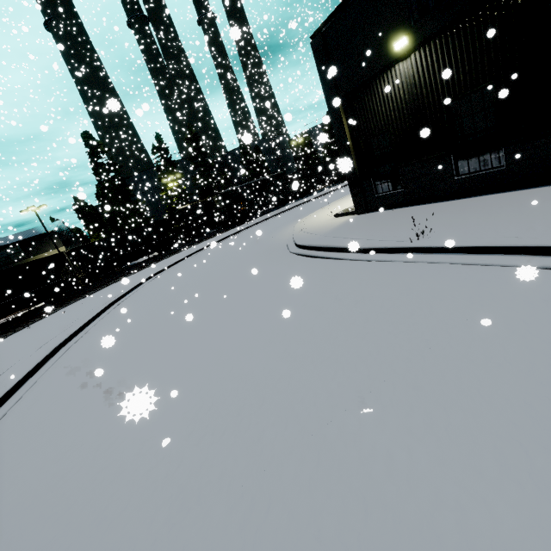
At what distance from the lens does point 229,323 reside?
7230 mm

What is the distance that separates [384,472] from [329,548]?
0.77 metres

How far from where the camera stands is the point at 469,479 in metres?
2.29

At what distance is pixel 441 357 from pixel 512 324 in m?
1.12

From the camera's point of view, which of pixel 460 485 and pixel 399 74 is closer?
pixel 460 485

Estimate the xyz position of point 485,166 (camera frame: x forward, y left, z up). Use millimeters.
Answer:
(8992, -6842, 3555)

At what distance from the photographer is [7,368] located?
32.1 feet

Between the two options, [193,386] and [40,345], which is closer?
[193,386]

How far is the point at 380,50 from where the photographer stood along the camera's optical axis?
32.4 feet

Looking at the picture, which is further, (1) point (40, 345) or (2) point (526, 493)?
(1) point (40, 345)

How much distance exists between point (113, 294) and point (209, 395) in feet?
55.2

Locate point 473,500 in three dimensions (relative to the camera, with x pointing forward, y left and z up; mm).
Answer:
(2148, -1541, -1756)

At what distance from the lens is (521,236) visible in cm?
545

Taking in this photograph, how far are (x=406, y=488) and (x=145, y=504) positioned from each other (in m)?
2.80

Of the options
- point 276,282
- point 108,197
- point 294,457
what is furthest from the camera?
point 108,197

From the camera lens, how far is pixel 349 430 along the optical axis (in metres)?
3.08

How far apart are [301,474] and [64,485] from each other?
3492 mm

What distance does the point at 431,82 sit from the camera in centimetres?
905

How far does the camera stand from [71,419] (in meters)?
5.44

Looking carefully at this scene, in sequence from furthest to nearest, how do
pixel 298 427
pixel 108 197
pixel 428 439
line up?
pixel 108 197 → pixel 298 427 → pixel 428 439

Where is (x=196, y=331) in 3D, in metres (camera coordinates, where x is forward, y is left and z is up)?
(7.47, 2.14, -1.53)

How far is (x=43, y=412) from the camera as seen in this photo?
20.2 ft

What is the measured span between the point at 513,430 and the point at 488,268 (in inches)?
147
